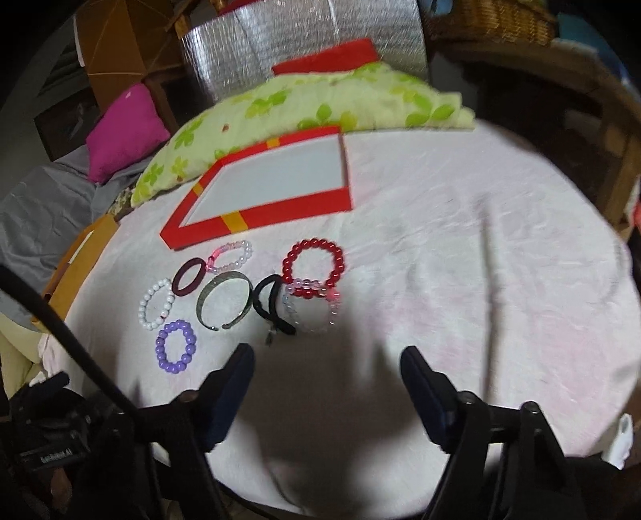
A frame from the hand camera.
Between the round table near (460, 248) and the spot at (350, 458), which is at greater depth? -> the round table near (460, 248)
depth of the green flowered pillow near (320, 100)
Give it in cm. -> 39.2 centimetres
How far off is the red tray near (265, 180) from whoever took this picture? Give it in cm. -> 35.7 centimetres
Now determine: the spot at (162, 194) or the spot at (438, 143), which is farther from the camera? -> the spot at (162, 194)
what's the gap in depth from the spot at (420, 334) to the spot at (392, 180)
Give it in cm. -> 13.1 centimetres
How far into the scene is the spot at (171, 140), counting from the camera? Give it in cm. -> 52.4 centimetres
